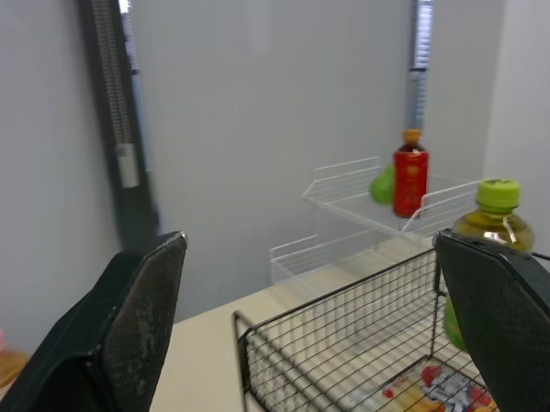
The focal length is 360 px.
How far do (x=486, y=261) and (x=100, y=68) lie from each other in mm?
645

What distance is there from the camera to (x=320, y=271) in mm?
768

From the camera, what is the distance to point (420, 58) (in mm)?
987

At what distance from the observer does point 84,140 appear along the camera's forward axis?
0.613m

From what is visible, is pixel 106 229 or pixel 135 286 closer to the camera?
pixel 135 286

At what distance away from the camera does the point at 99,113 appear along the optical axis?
0.602m

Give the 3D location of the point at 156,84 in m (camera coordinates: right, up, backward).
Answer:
(-0.213, 0.218, -0.652)

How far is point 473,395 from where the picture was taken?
32.4cm

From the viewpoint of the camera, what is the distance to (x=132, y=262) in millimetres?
75

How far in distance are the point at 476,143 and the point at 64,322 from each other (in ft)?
3.246

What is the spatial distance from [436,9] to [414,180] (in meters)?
0.553

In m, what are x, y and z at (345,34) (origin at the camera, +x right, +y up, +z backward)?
(0.167, 0.406, -0.850)

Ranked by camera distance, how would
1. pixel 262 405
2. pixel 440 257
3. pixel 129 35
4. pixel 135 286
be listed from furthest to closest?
pixel 129 35 > pixel 262 405 > pixel 440 257 > pixel 135 286

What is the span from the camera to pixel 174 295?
0.091 meters

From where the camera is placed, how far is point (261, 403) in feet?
0.897

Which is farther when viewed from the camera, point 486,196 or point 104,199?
point 104,199

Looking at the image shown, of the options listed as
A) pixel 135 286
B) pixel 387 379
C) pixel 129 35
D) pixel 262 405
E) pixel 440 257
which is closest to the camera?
pixel 135 286

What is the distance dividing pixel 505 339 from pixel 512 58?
957 mm

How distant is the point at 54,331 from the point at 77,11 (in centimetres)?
65.1

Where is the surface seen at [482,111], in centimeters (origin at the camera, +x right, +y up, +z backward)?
(49.5, 22.6, -85.0)

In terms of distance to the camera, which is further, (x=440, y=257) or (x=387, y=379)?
(x=387, y=379)

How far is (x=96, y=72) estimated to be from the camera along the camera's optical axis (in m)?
0.585

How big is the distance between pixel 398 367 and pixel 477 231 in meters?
0.274
